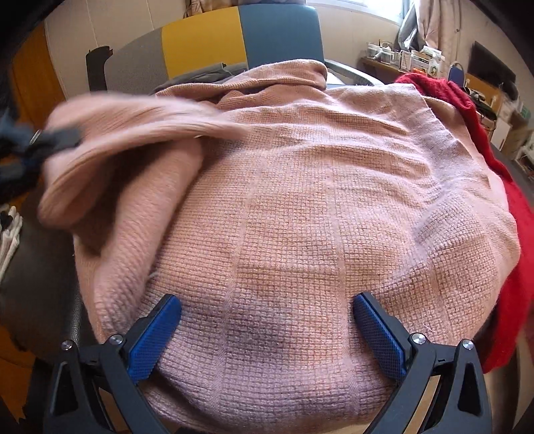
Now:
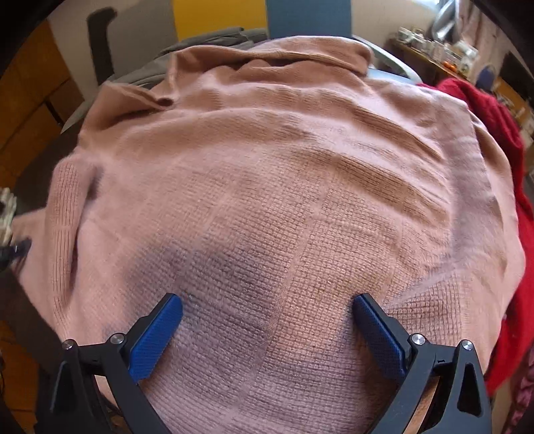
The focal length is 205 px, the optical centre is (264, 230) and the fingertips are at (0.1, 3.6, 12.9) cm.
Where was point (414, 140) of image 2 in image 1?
[380, 125]
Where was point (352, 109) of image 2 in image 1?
[325, 113]
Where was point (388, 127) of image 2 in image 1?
[358, 121]
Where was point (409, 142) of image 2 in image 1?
[377, 127]
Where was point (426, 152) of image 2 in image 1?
[393, 131]
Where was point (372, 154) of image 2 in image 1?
[354, 141]
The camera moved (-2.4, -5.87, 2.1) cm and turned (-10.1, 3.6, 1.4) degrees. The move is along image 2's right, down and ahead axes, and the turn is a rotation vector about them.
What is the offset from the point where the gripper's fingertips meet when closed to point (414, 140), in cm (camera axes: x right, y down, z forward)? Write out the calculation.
In image 1: (380, 125)
Lens distortion: large, but it mostly cancels out here
With the camera's turn undone = (380, 125) rotated by (10.1, -3.6, -1.4) degrees = (372, 76)
Parallax in y = 76 - 140 = -64 px
Pixels from centre = 76 - 230 = -154 px
Depth = (focal length × move down - pixels from centre × move ahead) / parallax = (205 × (-5.87) - (-154) × 2.1) / (-64) = (-1203.35 - (-323.4)) / (-64) = -879.95 / (-64) = 13.7 cm
Right of the camera ≈ 13.8 cm
Down from the camera ≈ -8.2 cm
From the fingertips = (right, down, depth) - fingertips = (13.8, -8.2, 13.7) - (0.1, 3.6, 12.9) = (13.7, -11.8, 0.8) cm
If I closed now, would that point be between the fingertips? no
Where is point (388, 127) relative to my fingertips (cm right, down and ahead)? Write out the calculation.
In image 1: (358, 121)
Lens distortion: large, but it mostly cancels out here
With the camera's turn undone = (358, 121) rotated by (10.1, -3.6, -1.4) degrees = (350, 71)
Parallax in y = 71 - 127 = -56 px
Pixels from centre = 71 - 230 = -159 px
Depth = (focal length × move down - pixels from centre × move ahead) / parallax = (205 × (-5.87) - (-159) × 2.1) / (-56) = (-1203.35 - (-333.9)) / (-56) = -869.45 / (-56) = 15.5 cm
Right of the camera ≈ 12.2 cm
Down from the camera ≈ -10.1 cm
From the fingertips = (right, down, depth) - fingertips = (12.2, -10.1, 15.5) - (0.1, 3.6, 12.9) = (12.1, -13.7, 2.6) cm
If I closed now, would that point be between the fingertips? no
